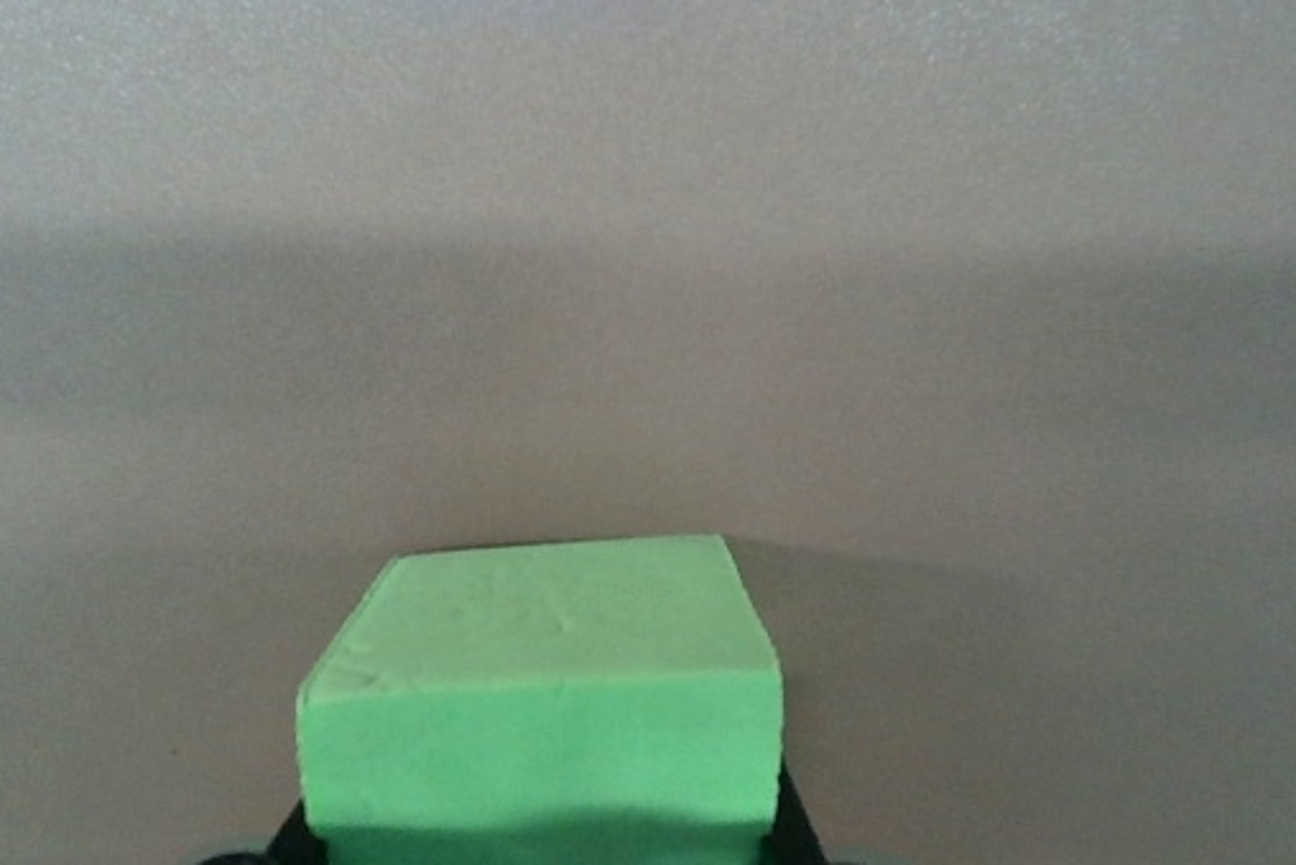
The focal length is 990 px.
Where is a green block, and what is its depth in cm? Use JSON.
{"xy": [539, 728], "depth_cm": 11.5}
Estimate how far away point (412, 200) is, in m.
0.16
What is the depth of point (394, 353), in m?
0.17
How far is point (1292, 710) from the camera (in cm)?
17.7
